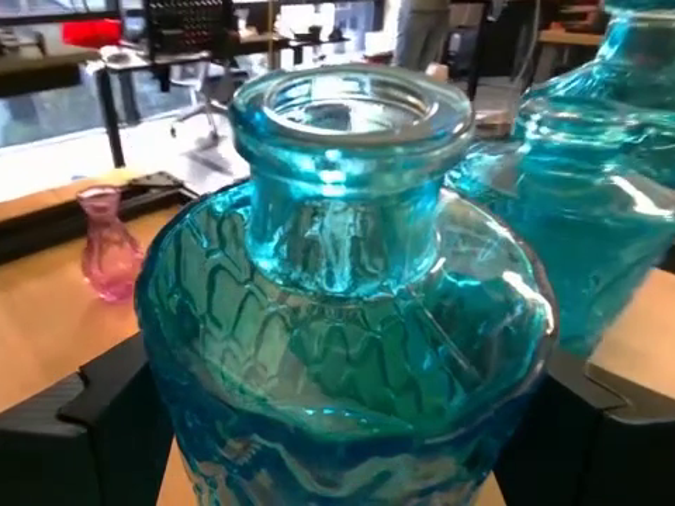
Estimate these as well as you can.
If a tool sweeps the blue vase at pixel (346,311) leftward in the camera image, does the blue vase at pixel (346,311) get closer to the pink vase at pixel (113,253)?
Answer: yes
A curtain drawn across the picture starting from the left side would cover which first, the blue vase at pixel (346,311) or the pink vase at pixel (113,253)?
Answer: the pink vase
